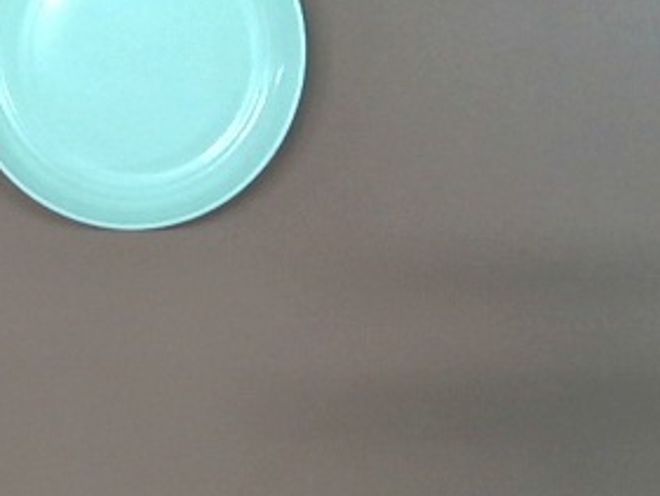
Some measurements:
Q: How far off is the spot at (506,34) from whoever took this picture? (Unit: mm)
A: 564
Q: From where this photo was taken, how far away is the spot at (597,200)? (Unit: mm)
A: 594
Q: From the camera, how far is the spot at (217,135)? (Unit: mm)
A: 544
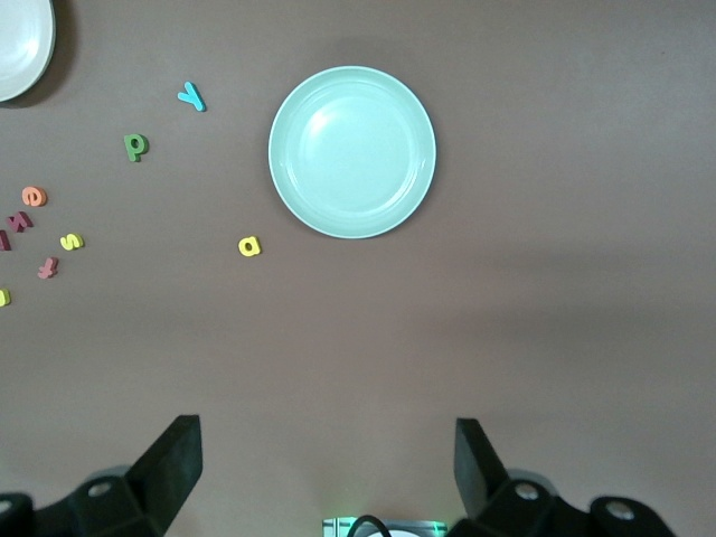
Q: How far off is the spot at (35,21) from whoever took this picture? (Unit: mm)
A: 503
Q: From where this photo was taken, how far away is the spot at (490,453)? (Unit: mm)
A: 122
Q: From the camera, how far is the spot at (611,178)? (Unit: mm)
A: 529
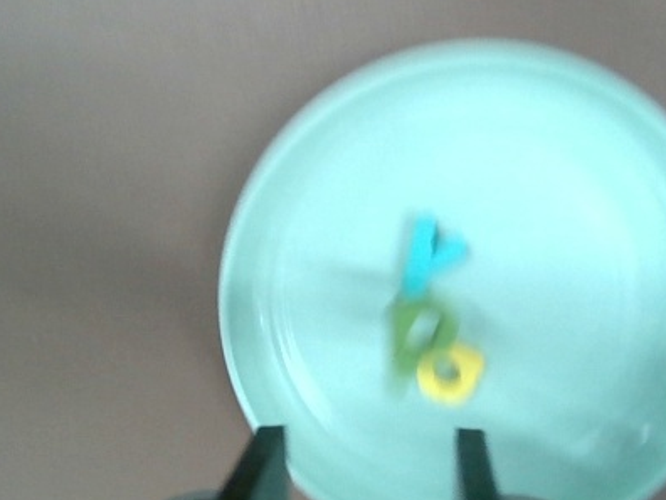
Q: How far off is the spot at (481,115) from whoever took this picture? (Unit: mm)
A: 245
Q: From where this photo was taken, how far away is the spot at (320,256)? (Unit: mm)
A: 264
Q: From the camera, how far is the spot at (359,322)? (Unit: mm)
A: 269
